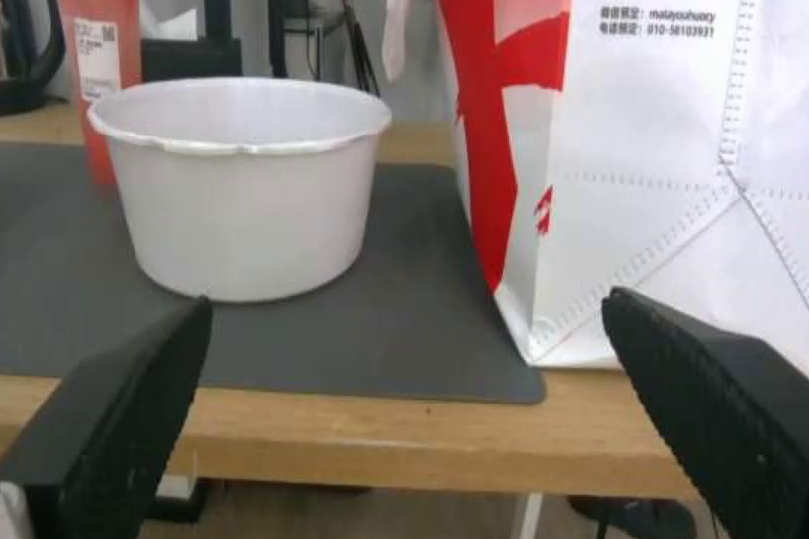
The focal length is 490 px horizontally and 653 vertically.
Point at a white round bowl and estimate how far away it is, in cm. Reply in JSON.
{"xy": [242, 181], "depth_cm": 30.1}
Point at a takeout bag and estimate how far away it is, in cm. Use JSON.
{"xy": [666, 118], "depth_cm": 26.4}
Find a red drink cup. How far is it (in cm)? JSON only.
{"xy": [95, 17], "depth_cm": 46.4}
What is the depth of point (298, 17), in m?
1.796
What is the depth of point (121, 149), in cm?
31.3
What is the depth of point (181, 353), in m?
0.104
